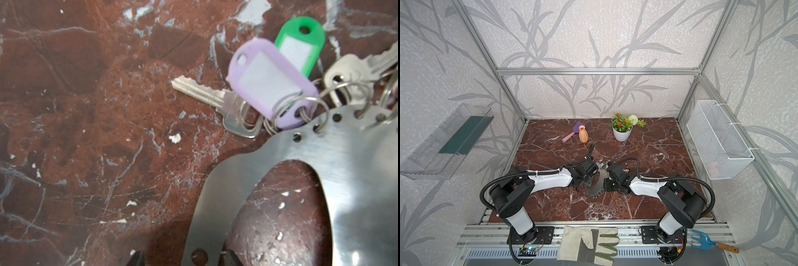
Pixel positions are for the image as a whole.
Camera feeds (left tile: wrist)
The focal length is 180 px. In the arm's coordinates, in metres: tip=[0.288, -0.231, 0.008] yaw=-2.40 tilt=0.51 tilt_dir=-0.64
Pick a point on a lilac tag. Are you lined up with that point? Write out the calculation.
Lilac tag: at (271, 81)
Where the gripper would land: (183, 258)
Offset right in the picture ≈ 0.041 m
Offset up in the picture ≈ 0.083 m
Picture right, in the arm's axes = (cos(yaw), sin(yaw)) = (cos(-2.40), sin(-2.40)) = (-0.737, -0.675)
Picture up, in the arm's axes = (-sin(yaw), cos(yaw)) = (0.675, -0.737)
Move = offset right × picture right + offset up × picture up = 0.041 × (-0.737, -0.675) + 0.083 × (0.675, -0.737) = (0.026, -0.089) m
New position = tip + move = (0.288, -0.231) + (0.026, -0.089) = (0.314, -0.320) m
Length of the move = √(0.026² + (-0.089)²) = 0.093 m
Lined up (within 0.02 m)? 0.093 ≥ 0.02, so no
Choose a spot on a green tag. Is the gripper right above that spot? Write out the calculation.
Green tag: at (298, 45)
Where the gripper would land: (183, 258)
Offset right in the picture ≈ 0.058 m
Offset up in the picture ≈ 0.103 m
Picture right, in the arm's axes = (cos(yaw), sin(yaw)) = (cos(-2.40), sin(-2.40)) = (-0.737, -0.675)
Picture up, in the arm's axes = (-sin(yaw), cos(yaw)) = (0.675, -0.737)
Move = offset right × picture right + offset up × picture up = 0.058 × (-0.737, -0.675) + 0.103 × (0.675, -0.737) = (0.027, -0.115) m
New position = tip + move = (0.288, -0.231) + (0.027, -0.115) = (0.315, -0.346) m
Length of the move = √(0.027² + (-0.115)²) = 0.118 m
Lined up (within 0.02 m)? 0.118 ≥ 0.02, so no
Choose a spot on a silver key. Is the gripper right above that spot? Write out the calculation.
Silver key: at (201, 90)
Where the gripper would land: (183, 258)
Offset right in the picture ≈ 0.010 m
Offset up in the picture ≈ 0.087 m
Picture right, in the arm's axes = (cos(yaw), sin(yaw)) = (cos(-2.40), sin(-2.40)) = (-0.737, -0.675)
Picture up, in the arm's axes = (-sin(yaw), cos(yaw)) = (0.675, -0.737)
Move = offset right × picture right + offset up × picture up = 0.010 × (-0.737, -0.675) + 0.087 × (0.675, -0.737) = (0.051, -0.071) m
New position = tip + move = (0.288, -0.231) + (0.051, -0.071) = (0.339, -0.302) m
Length of the move = √(0.051² + (-0.071)²) = 0.087 m
Lined up (within 0.02 m)? 0.087 ≥ 0.02, so no
